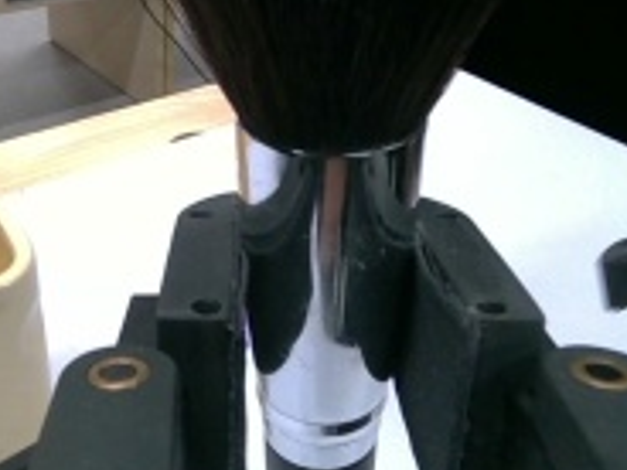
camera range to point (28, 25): 2.217 m.
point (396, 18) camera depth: 0.072 m.
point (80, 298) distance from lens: 0.361 m.
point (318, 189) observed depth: 0.083 m.
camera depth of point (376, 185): 0.084 m.
